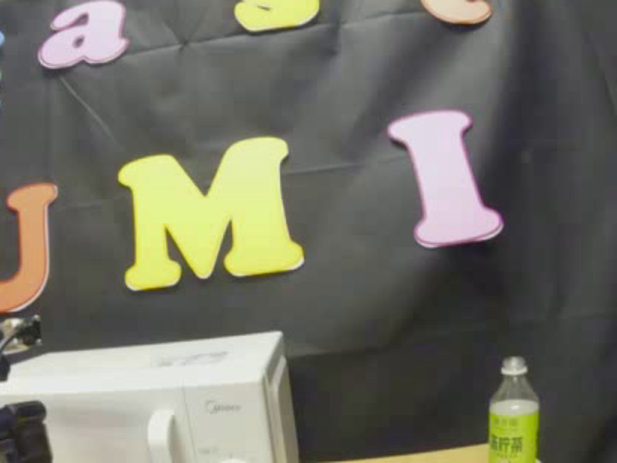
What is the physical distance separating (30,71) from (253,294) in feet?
2.69

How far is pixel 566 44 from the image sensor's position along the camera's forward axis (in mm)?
902

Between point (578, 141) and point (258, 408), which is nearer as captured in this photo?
point (258, 408)

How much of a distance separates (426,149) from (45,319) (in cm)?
84.9

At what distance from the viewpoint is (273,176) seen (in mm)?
927

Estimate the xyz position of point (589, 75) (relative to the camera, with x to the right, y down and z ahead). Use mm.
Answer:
(622, -421, 881)

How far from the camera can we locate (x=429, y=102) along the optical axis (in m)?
0.93

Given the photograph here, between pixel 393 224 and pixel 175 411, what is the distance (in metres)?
0.58

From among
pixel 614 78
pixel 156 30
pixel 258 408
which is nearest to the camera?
pixel 258 408

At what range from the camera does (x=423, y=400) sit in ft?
2.70

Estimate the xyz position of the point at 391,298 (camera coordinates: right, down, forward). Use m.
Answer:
(0.153, 0.135, 0.857)

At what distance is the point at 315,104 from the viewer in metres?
0.95

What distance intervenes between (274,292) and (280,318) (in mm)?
54

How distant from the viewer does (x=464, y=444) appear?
80.4cm

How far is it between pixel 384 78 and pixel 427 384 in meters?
0.69

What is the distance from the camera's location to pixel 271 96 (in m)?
0.96

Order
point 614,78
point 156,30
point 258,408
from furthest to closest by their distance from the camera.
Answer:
1. point 156,30
2. point 614,78
3. point 258,408

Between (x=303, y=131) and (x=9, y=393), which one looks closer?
(x=9, y=393)

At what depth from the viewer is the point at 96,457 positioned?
1.398 feet

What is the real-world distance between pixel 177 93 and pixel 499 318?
82.4 centimetres

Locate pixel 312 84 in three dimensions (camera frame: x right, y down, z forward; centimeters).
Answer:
(1.5, -35.1, 96.5)

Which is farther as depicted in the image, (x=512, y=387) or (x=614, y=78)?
(x=614, y=78)

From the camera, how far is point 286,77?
0.96 m
